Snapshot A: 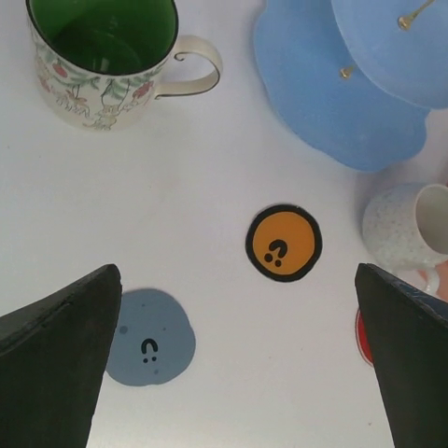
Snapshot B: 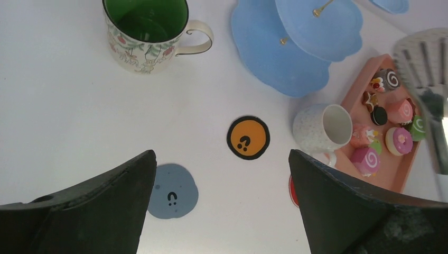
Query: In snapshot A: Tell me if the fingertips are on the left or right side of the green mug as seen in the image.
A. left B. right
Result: B.
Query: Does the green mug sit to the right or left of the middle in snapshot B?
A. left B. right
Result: A.
